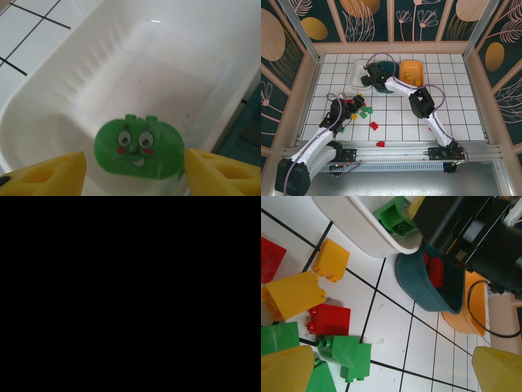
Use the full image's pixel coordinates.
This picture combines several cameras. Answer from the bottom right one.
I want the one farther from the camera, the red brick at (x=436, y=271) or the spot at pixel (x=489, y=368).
the red brick at (x=436, y=271)
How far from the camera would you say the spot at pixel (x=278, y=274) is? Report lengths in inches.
roughly 6.1 inches
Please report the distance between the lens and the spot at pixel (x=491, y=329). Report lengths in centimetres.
roughly 78.8 centimetres
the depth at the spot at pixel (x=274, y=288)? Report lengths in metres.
roughly 0.125 metres
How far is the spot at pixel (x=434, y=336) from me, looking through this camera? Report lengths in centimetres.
roughly 35.7 centimetres
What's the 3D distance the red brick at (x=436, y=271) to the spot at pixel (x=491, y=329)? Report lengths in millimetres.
roughly 621 millimetres
